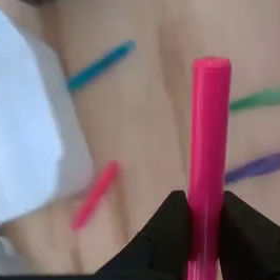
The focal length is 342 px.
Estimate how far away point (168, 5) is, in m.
0.357
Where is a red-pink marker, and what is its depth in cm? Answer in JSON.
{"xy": [95, 195], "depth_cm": 37.1}
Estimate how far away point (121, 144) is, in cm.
36.9
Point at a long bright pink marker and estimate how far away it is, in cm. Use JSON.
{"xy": [204, 158], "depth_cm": 8.8}
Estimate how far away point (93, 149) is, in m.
0.378
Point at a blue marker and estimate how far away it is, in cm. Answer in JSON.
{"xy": [102, 63], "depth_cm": 37.5}
